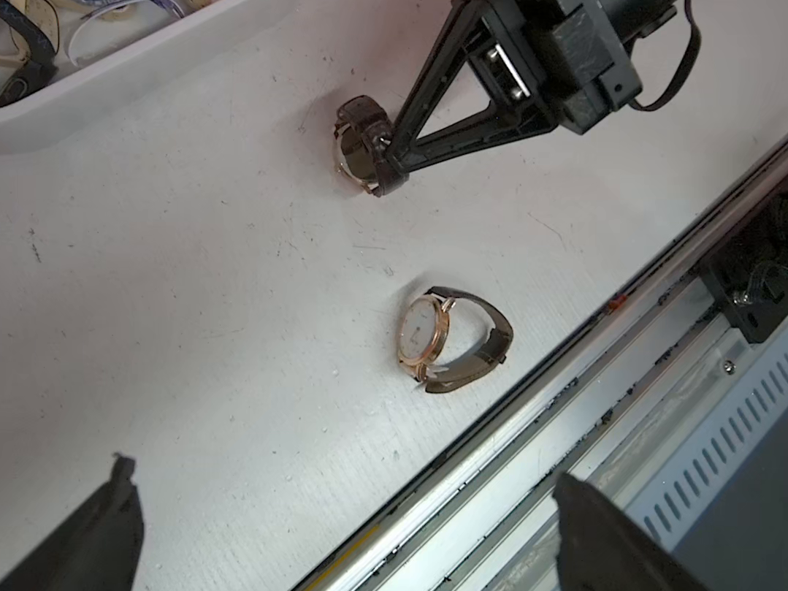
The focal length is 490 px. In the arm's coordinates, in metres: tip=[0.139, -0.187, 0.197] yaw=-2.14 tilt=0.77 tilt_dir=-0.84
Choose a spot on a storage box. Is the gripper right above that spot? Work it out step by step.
Storage box: pixel (93, 105)
Spot straight below the gripper: (255, 422)
Offset right in the image ≈ -0.094 m
Offset up in the image ≈ 0.152 m
Image right, in the arm's axes = (cos(yaw), sin(yaw)) = (cos(-2.14), sin(-2.14)) = (-0.539, -0.842)
Image up, in the arm's axes = (-sin(yaw), cos(yaw)) = (0.842, -0.539)
Move = offset right × image right + offset up × image up = -0.094 × (-0.539, -0.842) + 0.152 × (0.842, -0.539) = (0.179, -0.003) m
Target = tip + move = (0.139, -0.187) + (0.179, -0.003) = (0.318, -0.190) m
Distance to move = √(0.179² + (-0.003)²) = 0.179 m
Lined up (within 0.02 m)? 0.179 ≥ 0.02, so no
